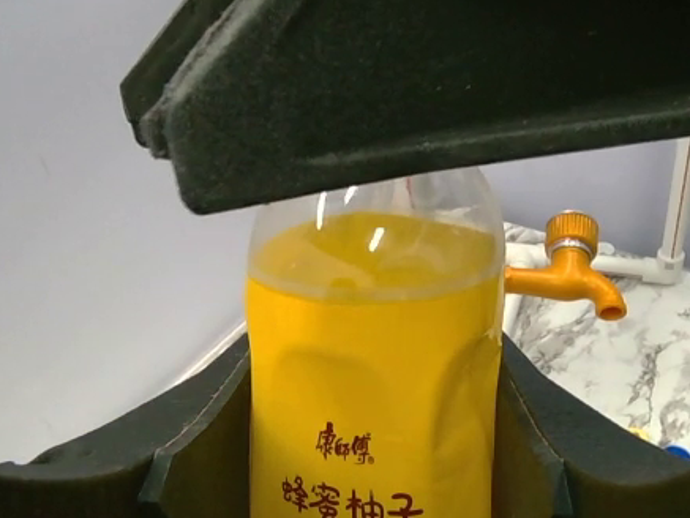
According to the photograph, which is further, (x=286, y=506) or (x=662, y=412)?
(x=662, y=412)

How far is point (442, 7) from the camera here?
0.071m

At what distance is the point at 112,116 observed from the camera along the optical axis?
68.5 centimetres

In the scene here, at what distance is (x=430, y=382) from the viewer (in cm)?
9.0

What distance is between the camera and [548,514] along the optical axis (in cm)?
6.3

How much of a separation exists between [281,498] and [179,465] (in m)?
0.029

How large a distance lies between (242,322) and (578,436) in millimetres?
864

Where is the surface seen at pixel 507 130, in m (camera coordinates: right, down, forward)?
(0.021, -0.016, 0.076)

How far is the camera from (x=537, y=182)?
935mm

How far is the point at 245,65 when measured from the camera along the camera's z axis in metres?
0.067

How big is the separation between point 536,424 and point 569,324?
744mm

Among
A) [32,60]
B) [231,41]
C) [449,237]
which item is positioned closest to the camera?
[231,41]

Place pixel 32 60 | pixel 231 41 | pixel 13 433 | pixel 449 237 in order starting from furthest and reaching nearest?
pixel 13 433, pixel 32 60, pixel 449 237, pixel 231 41

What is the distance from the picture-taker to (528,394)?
94 mm

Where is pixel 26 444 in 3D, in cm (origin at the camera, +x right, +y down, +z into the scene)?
(-34.5, 20.2, 70.4)

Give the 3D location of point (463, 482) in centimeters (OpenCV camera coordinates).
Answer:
(1.8, 3.5, 9.4)

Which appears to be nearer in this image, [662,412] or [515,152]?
[515,152]

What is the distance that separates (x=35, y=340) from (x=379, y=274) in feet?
2.247

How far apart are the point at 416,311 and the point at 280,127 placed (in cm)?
3.4

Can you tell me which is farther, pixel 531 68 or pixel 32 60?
pixel 32 60

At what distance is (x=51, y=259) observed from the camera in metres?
0.673

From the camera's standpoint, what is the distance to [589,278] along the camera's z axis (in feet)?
1.336

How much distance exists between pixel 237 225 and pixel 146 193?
15.3 cm
